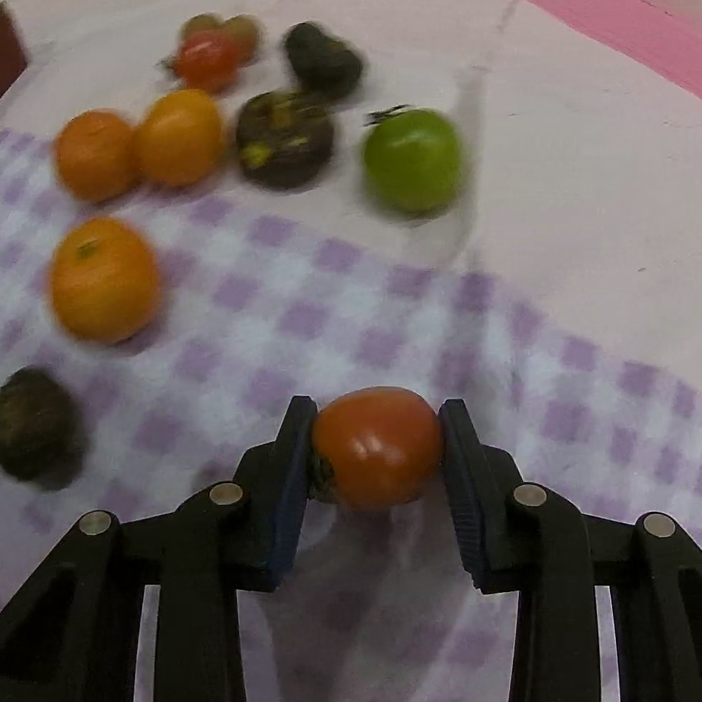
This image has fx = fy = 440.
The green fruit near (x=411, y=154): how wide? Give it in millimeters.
33
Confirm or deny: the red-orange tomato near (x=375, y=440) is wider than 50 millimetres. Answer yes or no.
No.
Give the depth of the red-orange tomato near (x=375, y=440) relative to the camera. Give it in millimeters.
97
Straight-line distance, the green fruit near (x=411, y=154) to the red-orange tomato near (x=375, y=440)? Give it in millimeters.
91
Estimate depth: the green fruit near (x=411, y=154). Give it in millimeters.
140
